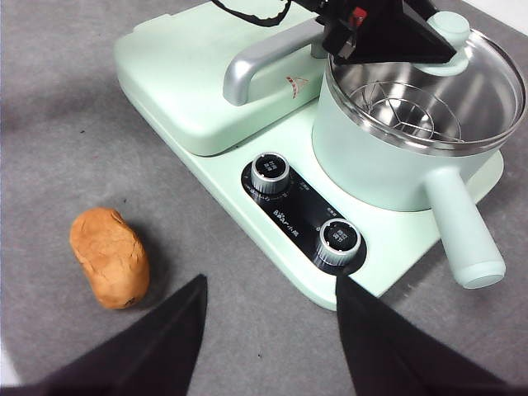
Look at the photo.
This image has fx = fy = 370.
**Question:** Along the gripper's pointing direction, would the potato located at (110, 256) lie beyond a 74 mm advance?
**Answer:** Yes.

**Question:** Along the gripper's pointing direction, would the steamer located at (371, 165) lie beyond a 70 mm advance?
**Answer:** Yes.

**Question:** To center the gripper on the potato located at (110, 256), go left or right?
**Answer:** Pretty sure it's left.

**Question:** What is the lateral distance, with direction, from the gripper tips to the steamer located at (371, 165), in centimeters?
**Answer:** I'd say 8 cm right.

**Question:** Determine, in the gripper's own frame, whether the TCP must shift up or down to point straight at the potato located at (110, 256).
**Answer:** It's down.

